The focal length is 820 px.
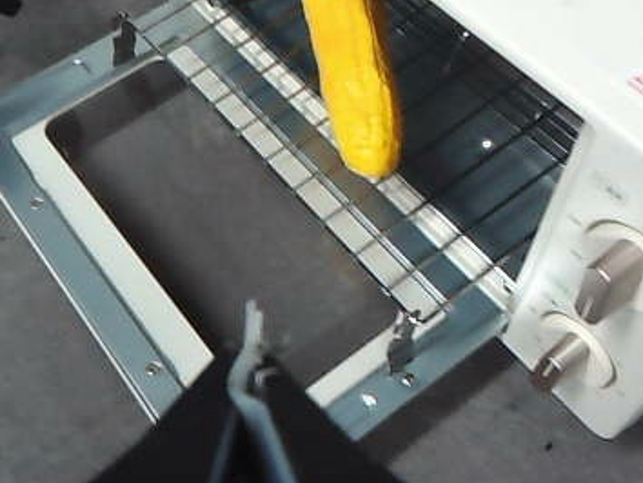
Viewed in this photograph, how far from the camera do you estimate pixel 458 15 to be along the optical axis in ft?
0.916

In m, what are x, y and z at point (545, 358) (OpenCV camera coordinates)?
(0.091, 0.047, 0.346)

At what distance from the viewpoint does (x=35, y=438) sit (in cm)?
41.6

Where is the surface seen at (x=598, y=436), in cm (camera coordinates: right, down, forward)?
(13.4, 9.5, 41.8)

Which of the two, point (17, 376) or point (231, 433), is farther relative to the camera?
point (17, 376)

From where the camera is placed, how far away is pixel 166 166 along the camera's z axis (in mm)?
499

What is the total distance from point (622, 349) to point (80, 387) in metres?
0.266

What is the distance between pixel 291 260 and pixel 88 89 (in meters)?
0.167

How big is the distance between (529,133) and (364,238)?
11.4 cm

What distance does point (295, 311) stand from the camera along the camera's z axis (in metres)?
0.452

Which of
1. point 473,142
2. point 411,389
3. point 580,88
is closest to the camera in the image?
point 580,88

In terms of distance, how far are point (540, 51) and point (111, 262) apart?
258mm

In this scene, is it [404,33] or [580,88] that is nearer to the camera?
[580,88]

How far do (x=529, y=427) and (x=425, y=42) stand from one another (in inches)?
9.56

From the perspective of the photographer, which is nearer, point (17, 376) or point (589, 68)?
point (589, 68)

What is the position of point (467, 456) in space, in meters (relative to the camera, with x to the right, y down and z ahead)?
(0.071, 0.105, 0.414)

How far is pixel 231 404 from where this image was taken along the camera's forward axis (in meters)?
0.108

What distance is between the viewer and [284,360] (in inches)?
17.30

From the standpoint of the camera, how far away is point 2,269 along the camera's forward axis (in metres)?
0.464

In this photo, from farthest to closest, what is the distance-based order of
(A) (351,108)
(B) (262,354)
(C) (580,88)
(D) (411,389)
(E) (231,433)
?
(D) (411,389)
(A) (351,108)
(C) (580,88)
(B) (262,354)
(E) (231,433)

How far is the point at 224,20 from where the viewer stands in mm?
513

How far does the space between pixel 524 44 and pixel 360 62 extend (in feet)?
0.413

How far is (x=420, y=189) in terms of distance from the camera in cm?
47.1
